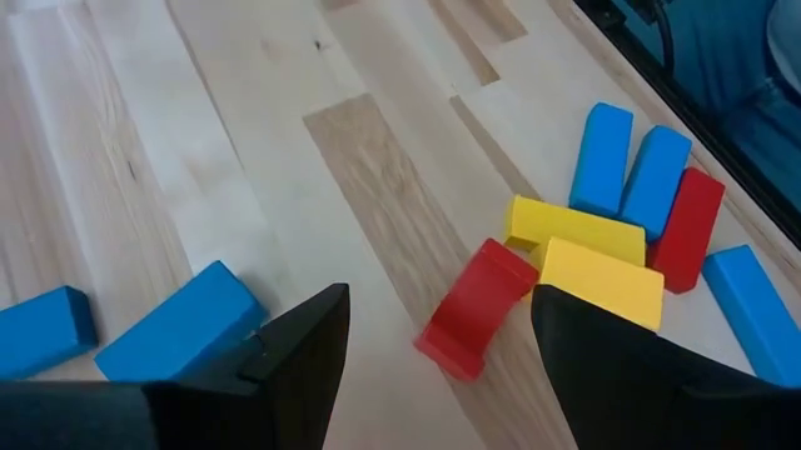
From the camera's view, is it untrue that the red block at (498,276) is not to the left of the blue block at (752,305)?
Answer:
Yes
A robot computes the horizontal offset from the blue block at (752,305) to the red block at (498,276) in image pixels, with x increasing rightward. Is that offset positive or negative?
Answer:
Negative
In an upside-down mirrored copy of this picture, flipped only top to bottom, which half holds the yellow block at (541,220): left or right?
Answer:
Right
